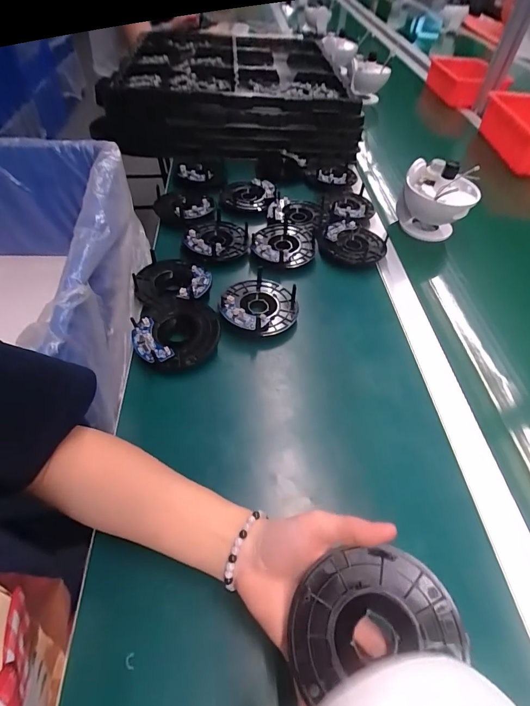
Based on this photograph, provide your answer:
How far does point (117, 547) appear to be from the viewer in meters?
0.307

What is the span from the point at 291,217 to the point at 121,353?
1.198 ft

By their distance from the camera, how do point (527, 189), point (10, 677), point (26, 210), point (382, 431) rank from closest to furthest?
point (10, 677), point (382, 431), point (26, 210), point (527, 189)

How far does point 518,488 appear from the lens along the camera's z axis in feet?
1.334

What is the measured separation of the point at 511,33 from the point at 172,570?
133.9 centimetres

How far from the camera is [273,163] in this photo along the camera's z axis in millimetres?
763

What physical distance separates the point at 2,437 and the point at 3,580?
0.101 metres

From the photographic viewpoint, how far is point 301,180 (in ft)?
2.392

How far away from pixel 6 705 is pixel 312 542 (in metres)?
0.175

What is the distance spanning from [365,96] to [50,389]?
3.819ft

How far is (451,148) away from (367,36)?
42.1 centimetres

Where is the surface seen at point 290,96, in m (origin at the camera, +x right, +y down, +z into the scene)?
(0.054, -0.546, 0.799)

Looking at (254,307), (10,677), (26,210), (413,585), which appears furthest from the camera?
(26,210)

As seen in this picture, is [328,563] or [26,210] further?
[26,210]

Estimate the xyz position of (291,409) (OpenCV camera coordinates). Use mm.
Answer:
(29, 62, 417)

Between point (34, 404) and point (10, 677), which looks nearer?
point (10, 677)

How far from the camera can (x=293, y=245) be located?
585 millimetres

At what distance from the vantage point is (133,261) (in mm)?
513

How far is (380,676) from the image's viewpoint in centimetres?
16.9

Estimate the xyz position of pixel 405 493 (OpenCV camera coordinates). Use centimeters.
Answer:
(13.6, 13.6, 36.3)

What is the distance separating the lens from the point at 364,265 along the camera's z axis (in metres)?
0.567

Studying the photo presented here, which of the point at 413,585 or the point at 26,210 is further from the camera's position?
the point at 26,210

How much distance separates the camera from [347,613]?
0.780 ft
